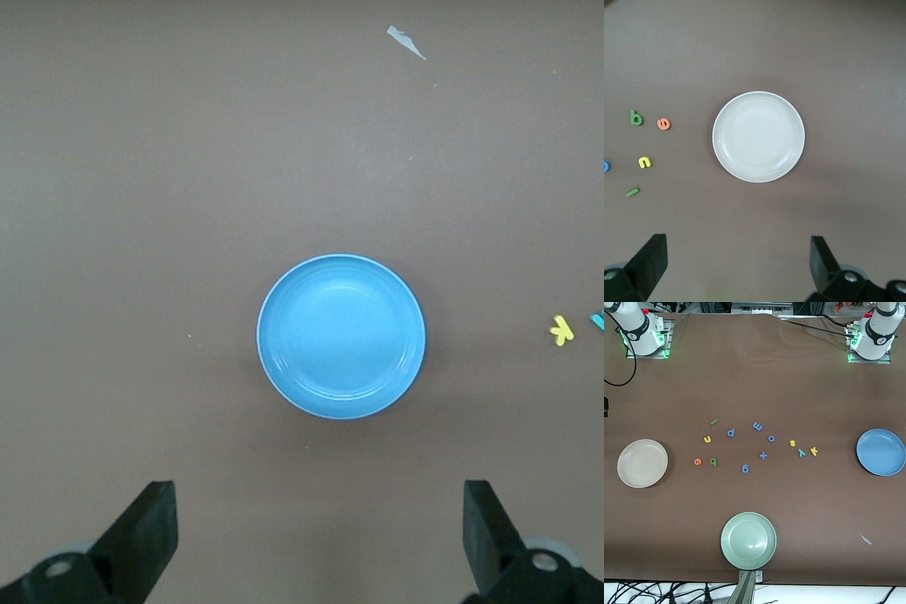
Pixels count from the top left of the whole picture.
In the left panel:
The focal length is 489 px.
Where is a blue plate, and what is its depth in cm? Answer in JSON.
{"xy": [341, 336], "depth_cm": 59.2}
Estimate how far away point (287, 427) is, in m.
0.615
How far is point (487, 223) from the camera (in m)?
0.572
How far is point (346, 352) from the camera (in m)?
0.594
